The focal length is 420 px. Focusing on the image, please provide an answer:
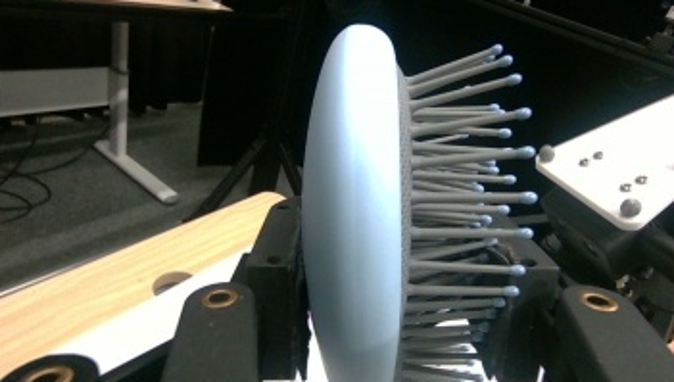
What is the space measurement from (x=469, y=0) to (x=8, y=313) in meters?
1.188

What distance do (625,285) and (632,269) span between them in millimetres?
16

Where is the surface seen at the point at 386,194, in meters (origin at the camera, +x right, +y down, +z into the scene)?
(0.008, 0.001, 0.067)

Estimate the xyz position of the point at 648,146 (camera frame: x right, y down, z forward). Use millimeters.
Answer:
(131, -19, 172)

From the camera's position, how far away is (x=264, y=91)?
4.978 ft

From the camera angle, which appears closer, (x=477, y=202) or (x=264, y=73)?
(x=477, y=202)

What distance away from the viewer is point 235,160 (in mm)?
1675

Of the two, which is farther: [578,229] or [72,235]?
[72,235]

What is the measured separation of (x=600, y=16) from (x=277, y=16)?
91.4 cm

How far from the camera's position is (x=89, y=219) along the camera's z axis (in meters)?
1.408

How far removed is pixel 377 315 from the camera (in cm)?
6.9

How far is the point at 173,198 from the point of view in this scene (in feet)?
5.280

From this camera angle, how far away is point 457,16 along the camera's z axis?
1194 millimetres

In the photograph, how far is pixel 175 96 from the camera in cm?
222.1

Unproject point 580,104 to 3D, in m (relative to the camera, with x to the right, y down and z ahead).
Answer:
(0.644, -0.228, 1.088)

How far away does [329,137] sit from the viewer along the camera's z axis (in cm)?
7.0

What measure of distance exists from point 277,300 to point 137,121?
7.342 ft

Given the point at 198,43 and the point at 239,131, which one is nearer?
the point at 239,131

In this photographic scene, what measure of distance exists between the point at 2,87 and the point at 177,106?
1.034 meters

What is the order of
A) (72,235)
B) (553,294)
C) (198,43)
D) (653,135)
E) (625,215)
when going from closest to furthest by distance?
(553,294)
(625,215)
(653,135)
(72,235)
(198,43)

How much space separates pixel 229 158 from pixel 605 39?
4.224 feet

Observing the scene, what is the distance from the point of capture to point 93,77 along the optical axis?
60.01 inches

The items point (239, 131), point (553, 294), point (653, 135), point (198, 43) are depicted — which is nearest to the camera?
point (553, 294)
